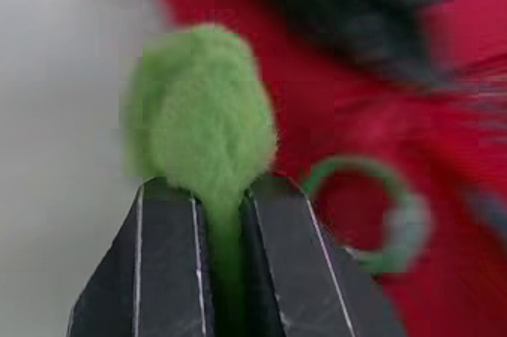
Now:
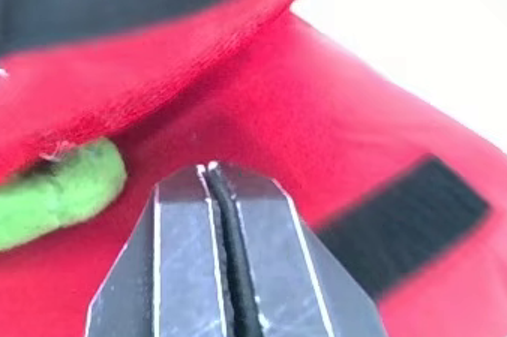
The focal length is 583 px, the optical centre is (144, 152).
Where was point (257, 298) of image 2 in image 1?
on the gripper
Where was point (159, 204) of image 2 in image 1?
on the gripper
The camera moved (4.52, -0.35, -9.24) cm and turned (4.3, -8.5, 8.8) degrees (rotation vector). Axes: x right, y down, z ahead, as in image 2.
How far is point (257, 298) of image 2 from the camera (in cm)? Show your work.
Same point in image 1: it moves with the camera, so can't triangulate
Estimated depth ≈ 6.0 cm
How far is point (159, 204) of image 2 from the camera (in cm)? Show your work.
Same point in image 1: it moves with the camera, so can't triangulate
Estimated depth ≈ 7.5 cm
